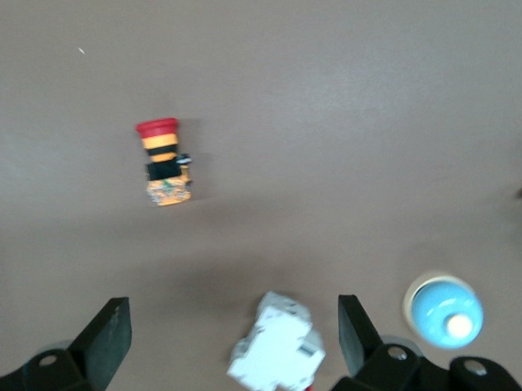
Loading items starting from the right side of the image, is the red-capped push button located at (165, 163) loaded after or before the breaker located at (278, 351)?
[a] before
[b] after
b
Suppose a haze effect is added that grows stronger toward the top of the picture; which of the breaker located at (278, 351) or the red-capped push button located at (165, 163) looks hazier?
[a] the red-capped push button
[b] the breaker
a
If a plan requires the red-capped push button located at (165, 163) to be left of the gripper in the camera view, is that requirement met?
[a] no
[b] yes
b
